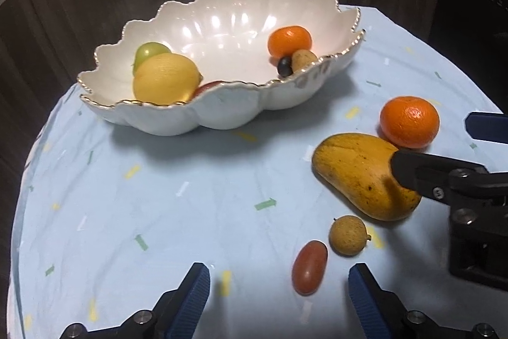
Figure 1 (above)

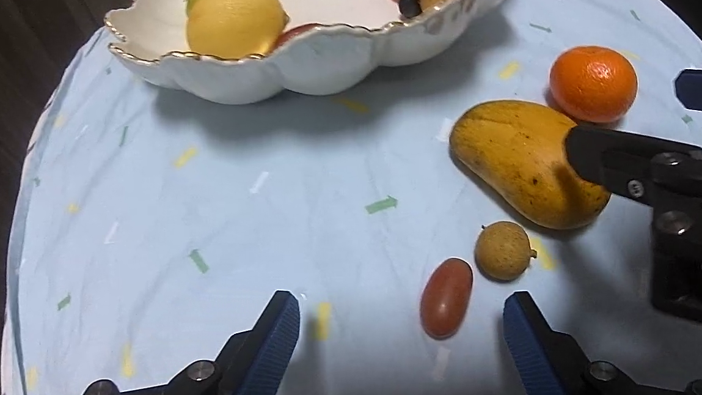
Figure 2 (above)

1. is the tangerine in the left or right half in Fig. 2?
right
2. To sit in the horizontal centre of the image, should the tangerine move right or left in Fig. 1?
left
